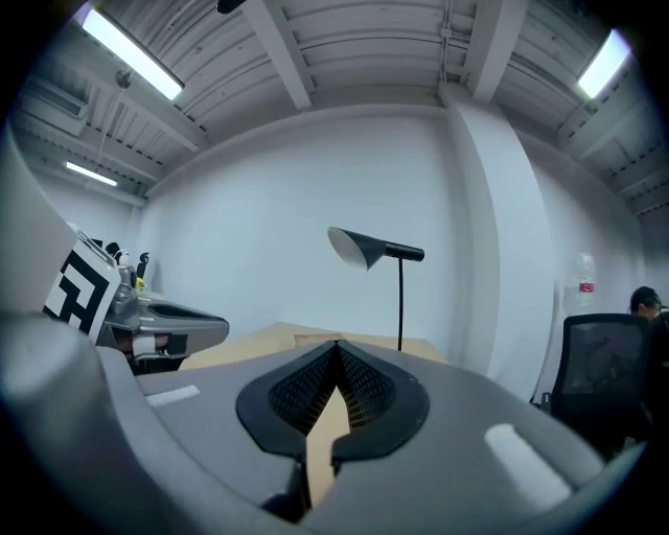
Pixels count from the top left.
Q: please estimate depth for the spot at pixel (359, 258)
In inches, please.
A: ~15.5 inches.
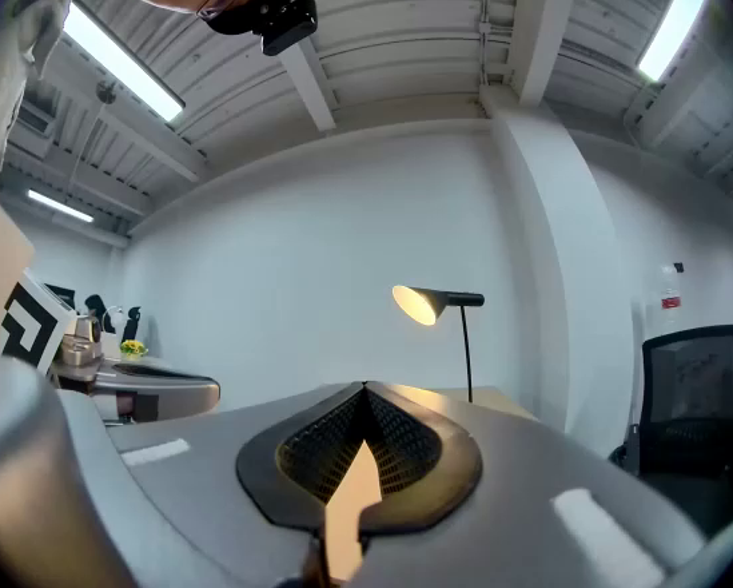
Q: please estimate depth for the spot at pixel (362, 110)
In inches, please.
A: ~57.8 inches.
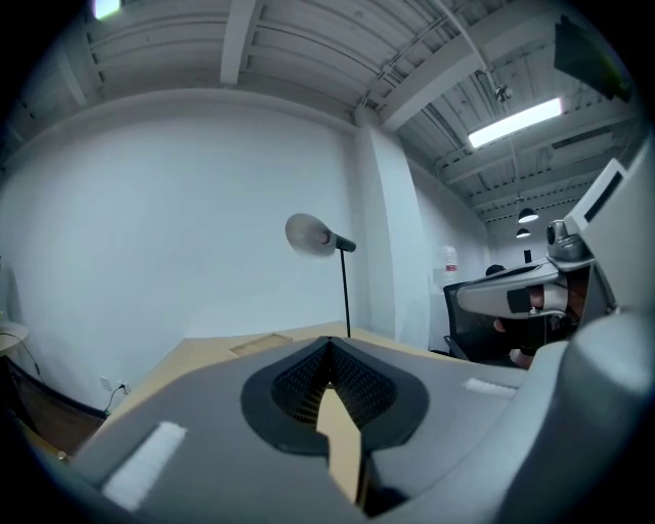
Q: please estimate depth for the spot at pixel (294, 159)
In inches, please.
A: ~43.0 inches.
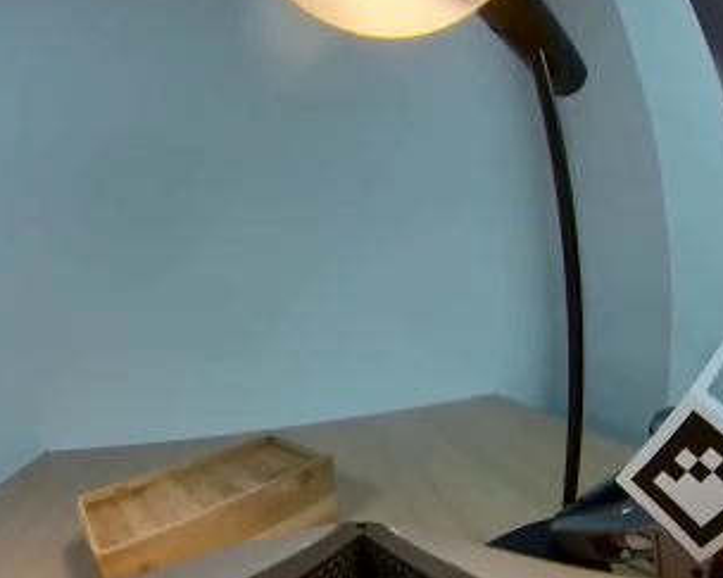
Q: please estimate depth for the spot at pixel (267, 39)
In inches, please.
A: ~28.1 inches.
